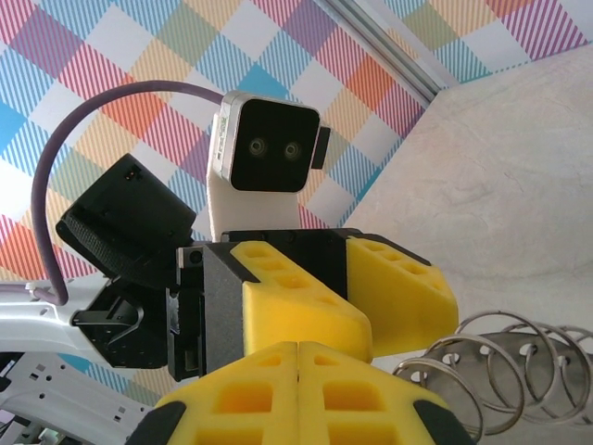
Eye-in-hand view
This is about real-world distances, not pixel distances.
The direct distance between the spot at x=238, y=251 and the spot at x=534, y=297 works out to 0.311 metres.
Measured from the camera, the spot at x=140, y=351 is 0.257 metres away.
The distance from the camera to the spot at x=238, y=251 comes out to 0.135 metres.
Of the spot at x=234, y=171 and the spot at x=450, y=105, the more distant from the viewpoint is the spot at x=450, y=105.
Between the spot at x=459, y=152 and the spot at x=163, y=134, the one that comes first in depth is the spot at x=459, y=152.
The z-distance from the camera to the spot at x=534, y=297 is 0.327 metres.
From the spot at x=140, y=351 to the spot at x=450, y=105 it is 0.674 metres.
